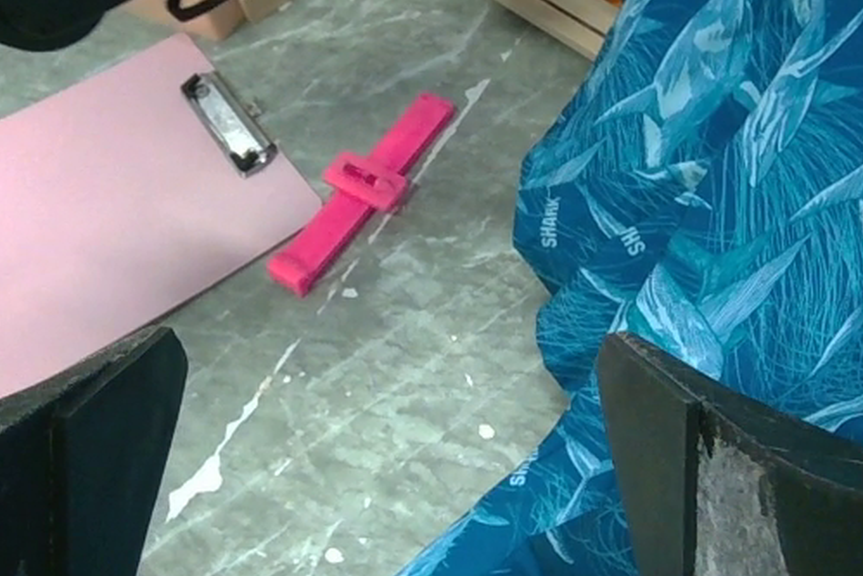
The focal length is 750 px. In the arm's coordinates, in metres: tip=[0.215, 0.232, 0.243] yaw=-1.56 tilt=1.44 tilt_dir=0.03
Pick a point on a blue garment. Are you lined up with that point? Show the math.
Blue garment: pixel (810, 211)
Going straight down, the gripper lands at: (473, 552)
Offset right in the image ≈ 0.140 m
Offset up in the image ≈ 0.104 m
Image right, in the arm's axes = (cos(yaw), sin(yaw)) = (cos(-1.56), sin(-1.56)) = (0.011, -1.000)
Image up, in the arm's axes = (-sin(yaw), cos(yaw)) = (1.000, 0.011)
Move = offset right × image right + offset up × image up = 0.140 × (0.011, -1.000) + 0.104 × (1.000, 0.011) = (0.106, -0.139) m
New position = tip + move = (0.215, 0.232) + (0.106, -0.139) = (0.321, 0.093) m
Length of the move = √(0.106² + (-0.139)²) = 0.175 m
Lined up (within 0.02 m)? 0.175 ≥ 0.02, so no
